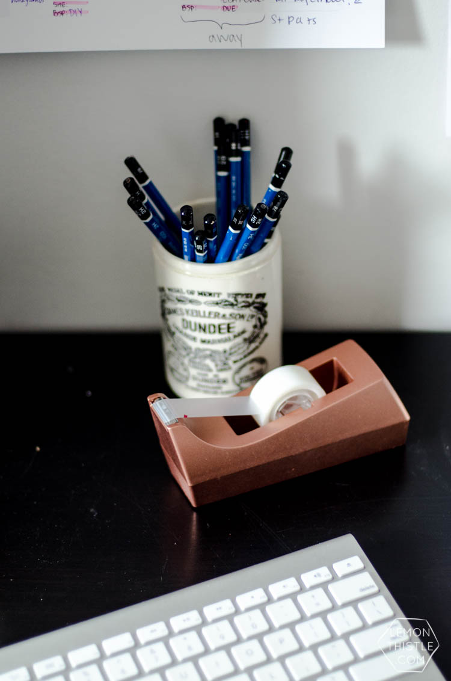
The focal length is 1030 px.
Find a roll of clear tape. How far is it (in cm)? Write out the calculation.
Position in the image: (255, 403)
Opposite edges: (159, 414), (320, 386)
Apparent size = sqrt((320 - 159)^2 + (414 - 386)^2) = 163 px
Real size ≈ 9.6 cm
Depth = focal length * real size / apparent size = 1030 * 9.6 / 163 = 60.7 cm
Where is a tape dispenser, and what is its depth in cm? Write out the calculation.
Position in the image: (280, 426)
Opposite edges: (166, 456), (397, 395)
Apparent size = sqrt((397 - 166)^2 + (456 - 395)^2) = 239 px
Real size ≈ 13.9 cm
Depth = focal length * real size / apparent size = 1030 * 13.9 / 239 = 59.9 cm
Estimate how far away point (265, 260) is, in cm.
61.9
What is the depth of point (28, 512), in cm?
59.6
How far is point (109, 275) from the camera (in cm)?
71.8
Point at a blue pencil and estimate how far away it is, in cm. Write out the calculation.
Position in the image: (222, 191)
Opposite edges: (220, 243), (222, 142)
Apparent size = sqrt((222 - 220)^2 + (243 - 142)^2) = 101 px
Real size ≈ 6.3 cm
Depth = focal length * real size / apparent size = 1030 * 6.3 / 101 = 64.2 cm
